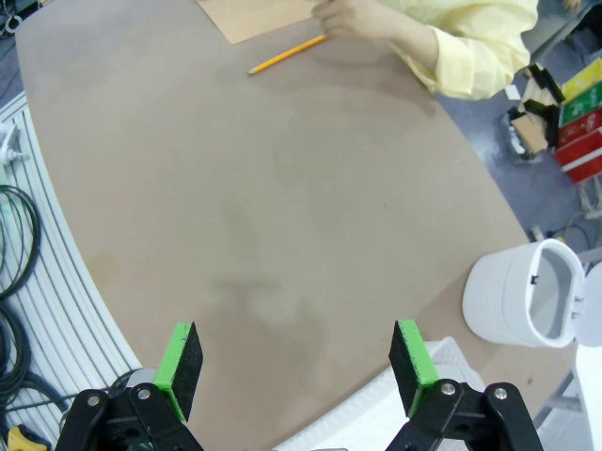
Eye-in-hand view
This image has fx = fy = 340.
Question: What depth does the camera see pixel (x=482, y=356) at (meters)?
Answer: Approximately 0.447 meters

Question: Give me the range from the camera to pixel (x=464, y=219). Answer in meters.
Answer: Approximately 0.486 meters

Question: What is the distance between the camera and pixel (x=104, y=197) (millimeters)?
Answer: Approximately 406 millimeters

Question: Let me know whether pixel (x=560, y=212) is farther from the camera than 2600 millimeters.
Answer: No

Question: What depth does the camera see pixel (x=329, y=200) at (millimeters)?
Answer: Approximately 455 millimeters

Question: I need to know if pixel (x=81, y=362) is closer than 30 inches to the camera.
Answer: Yes

